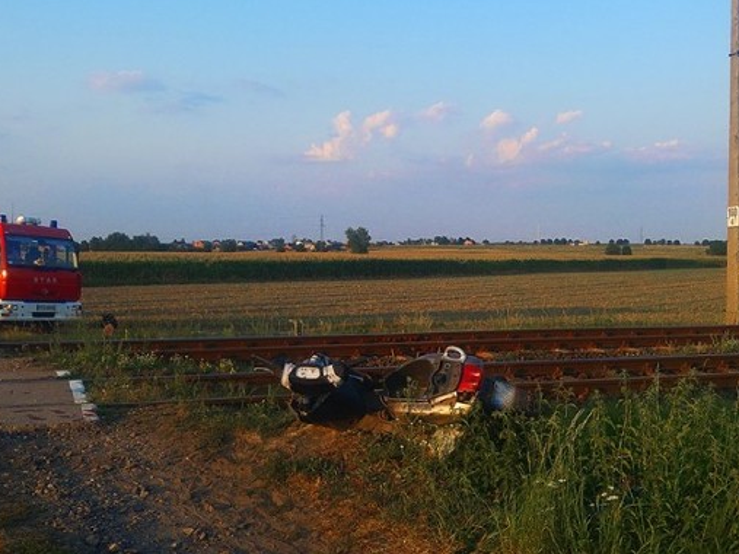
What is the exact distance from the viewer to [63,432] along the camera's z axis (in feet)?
28.3

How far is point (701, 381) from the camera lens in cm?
1261

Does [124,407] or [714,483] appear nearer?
[714,483]

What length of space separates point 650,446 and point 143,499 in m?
3.41

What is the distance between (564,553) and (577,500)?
1.13ft

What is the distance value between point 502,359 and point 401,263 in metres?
51.4

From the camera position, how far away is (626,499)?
6.03m

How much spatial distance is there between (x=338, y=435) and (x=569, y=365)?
6039 mm

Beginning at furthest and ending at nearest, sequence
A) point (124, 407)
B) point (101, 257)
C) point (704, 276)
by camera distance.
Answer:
point (704, 276), point (101, 257), point (124, 407)

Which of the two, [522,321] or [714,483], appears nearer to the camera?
[714,483]

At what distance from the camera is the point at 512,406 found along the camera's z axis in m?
7.28

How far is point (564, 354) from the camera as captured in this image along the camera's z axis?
629 inches

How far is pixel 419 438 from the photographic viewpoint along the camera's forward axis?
24.2 feet

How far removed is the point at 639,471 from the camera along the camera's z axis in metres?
6.41

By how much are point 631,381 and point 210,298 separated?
26.9m

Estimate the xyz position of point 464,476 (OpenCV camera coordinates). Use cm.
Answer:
(64, 133, 673)

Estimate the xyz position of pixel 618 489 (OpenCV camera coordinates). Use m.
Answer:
(1.54, 1.31, 6.14)

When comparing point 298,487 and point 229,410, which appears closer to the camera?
point 298,487

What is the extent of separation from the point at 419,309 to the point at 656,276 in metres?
39.9

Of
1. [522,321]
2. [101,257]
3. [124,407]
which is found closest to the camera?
[124,407]

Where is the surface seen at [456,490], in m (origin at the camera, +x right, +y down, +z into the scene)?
(0.58, 1.41, 6.65)

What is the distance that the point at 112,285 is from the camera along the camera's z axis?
49.7 meters

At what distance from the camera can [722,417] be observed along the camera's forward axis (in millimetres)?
6806
